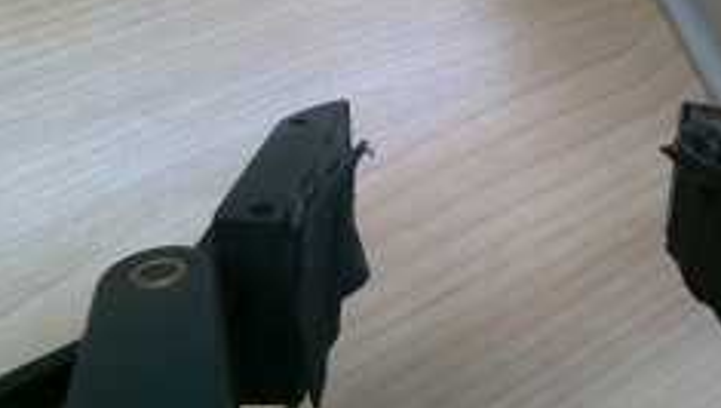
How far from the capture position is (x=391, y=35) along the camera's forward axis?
0.17 metres

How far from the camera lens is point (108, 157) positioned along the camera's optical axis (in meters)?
0.16

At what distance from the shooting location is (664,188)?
17.8cm

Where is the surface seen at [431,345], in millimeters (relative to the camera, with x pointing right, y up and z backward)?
(18, -34, -164)

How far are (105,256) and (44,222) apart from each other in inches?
0.59

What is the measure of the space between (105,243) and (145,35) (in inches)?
1.96

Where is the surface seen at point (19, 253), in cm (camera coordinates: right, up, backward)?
(-7.3, -1.0, -15.5)

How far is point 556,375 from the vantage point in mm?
167

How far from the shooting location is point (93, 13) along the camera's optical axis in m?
0.16

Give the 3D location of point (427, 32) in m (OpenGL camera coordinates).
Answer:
(0.018, 0.046, -0.174)

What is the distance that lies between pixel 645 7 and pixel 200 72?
4.97 inches

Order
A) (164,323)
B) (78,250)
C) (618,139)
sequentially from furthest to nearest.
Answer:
(618,139)
(78,250)
(164,323)

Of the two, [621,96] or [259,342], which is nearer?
[259,342]

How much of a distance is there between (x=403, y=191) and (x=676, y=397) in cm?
9.0

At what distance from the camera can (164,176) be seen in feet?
0.53

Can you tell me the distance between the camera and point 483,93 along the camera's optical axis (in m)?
0.17

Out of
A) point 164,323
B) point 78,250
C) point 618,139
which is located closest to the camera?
point 164,323

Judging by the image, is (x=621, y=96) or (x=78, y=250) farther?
(x=621, y=96)

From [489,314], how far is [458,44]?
2.80 inches

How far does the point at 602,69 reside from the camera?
0.18 meters

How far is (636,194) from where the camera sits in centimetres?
17.6
